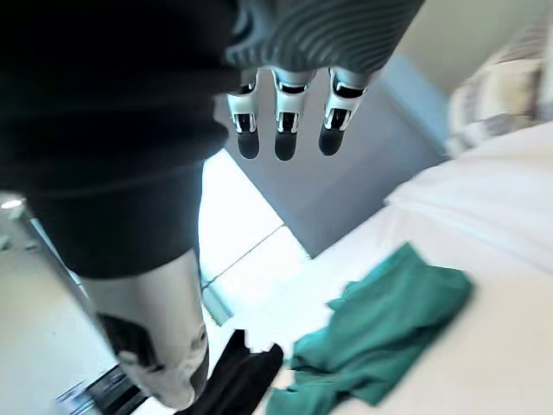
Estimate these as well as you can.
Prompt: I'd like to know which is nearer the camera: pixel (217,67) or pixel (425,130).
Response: Pixel (217,67)

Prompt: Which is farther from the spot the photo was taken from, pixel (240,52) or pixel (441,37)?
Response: Pixel (441,37)

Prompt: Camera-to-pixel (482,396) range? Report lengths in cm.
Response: Approximately 17.2 cm

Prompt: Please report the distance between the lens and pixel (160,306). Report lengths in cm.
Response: Approximately 6.5 cm

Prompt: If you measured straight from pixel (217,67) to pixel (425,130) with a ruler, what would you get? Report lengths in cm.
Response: Approximately 112.4 cm

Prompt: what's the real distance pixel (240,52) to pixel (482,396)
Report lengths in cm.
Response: Approximately 24.5 cm

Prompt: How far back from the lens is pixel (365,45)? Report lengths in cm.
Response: Approximately 6.8 cm

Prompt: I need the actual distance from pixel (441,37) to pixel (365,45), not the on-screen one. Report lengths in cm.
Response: Approximately 125.9 cm

